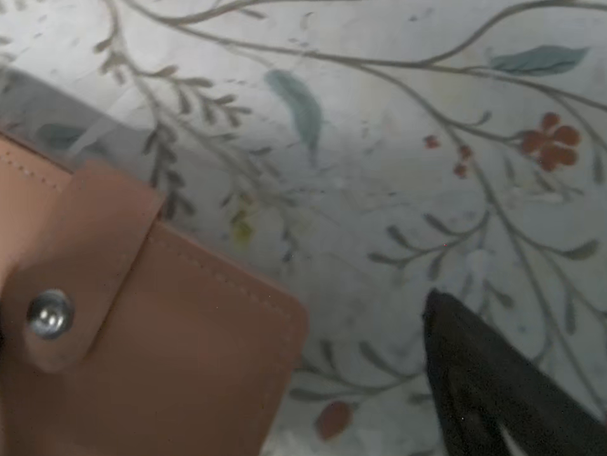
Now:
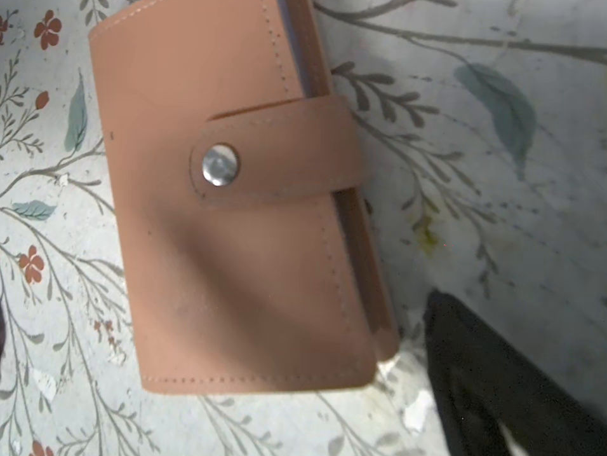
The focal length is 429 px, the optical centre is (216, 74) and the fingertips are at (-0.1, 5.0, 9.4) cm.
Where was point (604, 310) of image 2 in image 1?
[369, 263]
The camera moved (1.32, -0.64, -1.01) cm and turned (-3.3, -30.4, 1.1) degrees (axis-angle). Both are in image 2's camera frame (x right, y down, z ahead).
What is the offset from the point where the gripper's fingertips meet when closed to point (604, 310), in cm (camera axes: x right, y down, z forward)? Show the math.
In image 1: (369, 263)
Lens distortion: small
Without the rotation = (369, 263) rotated by (3.3, 30.4, -1.1) degrees = (721, 305)
Parallax in x = 721 − 604 = 117 px
Pixels from centre = 721 − 216 = 505 px
Depth = (focal length × move right − pixels from centre × move ahead) / parallax = (429 × 1.32 − 505 × (-1.01)) / 117 = (566.28 − (-510.05)) / 117 = 1076.33 / 117 = 9.2 cm
Right of the camera ≈ 8.4 cm
Down from the camera ≈ 4.8 cm
Offset = (right, down, depth) − fingertips = (8.4, 4.8, 9.2) − (-0.1, 5.0, 9.4) = (8.5, -0.2, -0.2) cm
Between the fingers? no
